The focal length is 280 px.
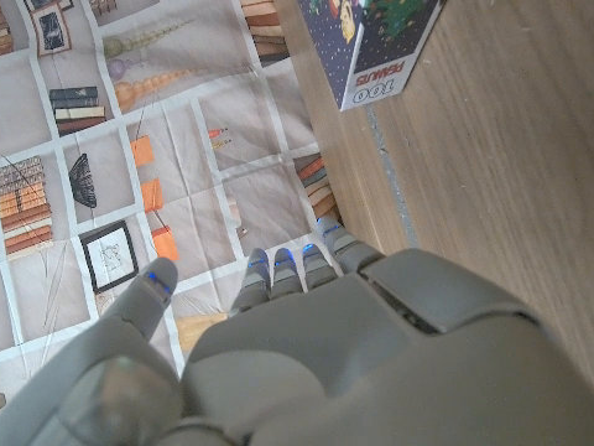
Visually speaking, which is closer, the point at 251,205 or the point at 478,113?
the point at 478,113

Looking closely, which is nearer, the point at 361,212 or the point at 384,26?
the point at 384,26

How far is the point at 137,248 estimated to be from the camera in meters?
0.506

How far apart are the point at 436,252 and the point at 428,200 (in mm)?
45

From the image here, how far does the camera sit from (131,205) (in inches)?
20.42

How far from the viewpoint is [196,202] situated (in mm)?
522

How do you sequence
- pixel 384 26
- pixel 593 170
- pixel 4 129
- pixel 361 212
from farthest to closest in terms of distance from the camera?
pixel 4 129
pixel 361 212
pixel 384 26
pixel 593 170

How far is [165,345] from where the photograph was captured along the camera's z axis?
0.484 metres

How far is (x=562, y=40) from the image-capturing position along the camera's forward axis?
0.401 ft

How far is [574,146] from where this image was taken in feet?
0.422

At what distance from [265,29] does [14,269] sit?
0.677 metres

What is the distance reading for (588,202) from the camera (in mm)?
130

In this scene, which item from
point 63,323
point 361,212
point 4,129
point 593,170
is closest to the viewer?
point 593,170

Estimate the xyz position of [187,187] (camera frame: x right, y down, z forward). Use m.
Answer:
(-0.217, -0.063, 0.529)

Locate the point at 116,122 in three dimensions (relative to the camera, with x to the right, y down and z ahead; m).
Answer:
(-0.376, -0.193, 0.548)

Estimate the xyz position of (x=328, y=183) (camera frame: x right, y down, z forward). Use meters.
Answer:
(0.059, -0.070, 0.560)

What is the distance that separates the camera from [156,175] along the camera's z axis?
53.4 centimetres

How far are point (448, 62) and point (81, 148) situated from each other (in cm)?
64.7

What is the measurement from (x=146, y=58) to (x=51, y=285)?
463 mm

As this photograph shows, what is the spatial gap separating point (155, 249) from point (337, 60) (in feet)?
1.488

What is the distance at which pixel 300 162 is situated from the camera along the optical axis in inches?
22.18

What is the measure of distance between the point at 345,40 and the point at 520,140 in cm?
11.0
